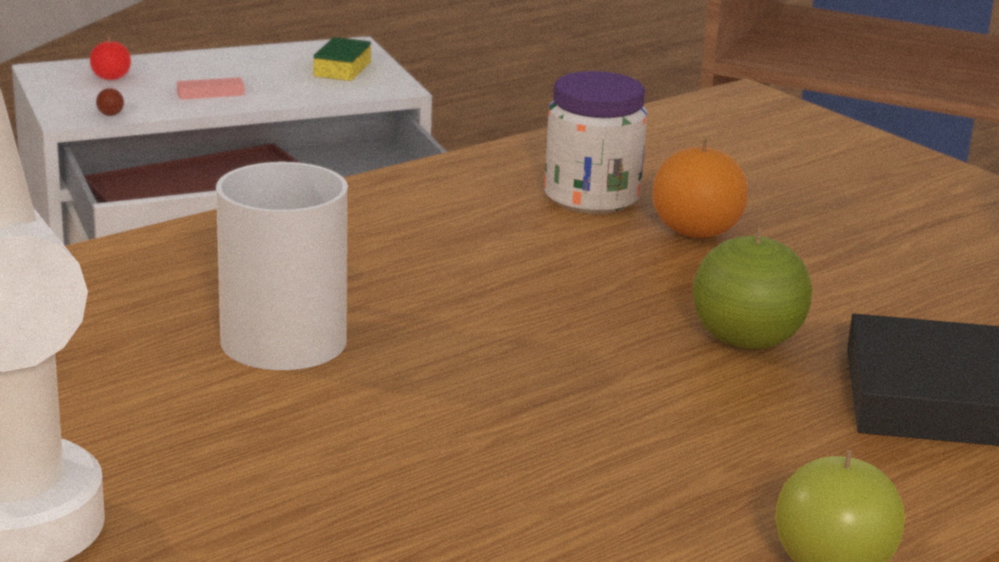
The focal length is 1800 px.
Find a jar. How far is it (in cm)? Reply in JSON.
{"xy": [595, 142], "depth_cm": 137.3}
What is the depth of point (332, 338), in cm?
116.2
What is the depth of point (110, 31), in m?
4.462
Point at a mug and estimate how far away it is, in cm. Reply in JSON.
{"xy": [282, 264], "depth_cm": 112.1}
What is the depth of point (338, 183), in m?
1.160
